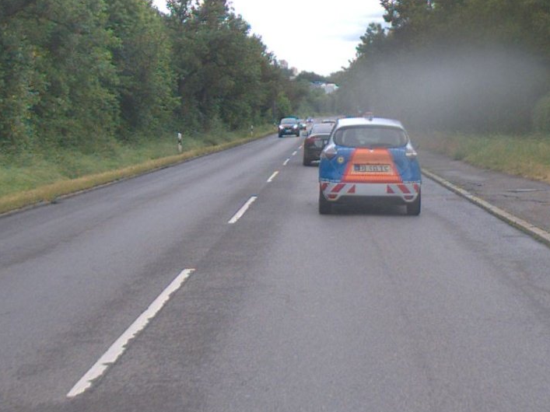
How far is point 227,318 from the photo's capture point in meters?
9.78

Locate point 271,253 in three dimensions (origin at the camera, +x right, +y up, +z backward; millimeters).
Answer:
(-34, -523, -14620)

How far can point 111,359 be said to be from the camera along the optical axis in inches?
326

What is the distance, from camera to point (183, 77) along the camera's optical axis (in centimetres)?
7607

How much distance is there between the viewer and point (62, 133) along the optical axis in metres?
46.6

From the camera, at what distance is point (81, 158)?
1595 inches

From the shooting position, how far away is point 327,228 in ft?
58.5

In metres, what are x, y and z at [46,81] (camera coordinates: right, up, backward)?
(-7.65, 4.01, -42.53)

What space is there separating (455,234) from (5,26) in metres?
23.3

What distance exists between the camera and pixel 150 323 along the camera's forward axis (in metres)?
9.71

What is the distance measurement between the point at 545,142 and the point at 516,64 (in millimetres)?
11040

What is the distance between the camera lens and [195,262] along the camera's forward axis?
44.8 feet

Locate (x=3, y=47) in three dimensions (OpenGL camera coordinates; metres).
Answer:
(-7.83, 4.37, -36.65)

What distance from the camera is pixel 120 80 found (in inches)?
2319
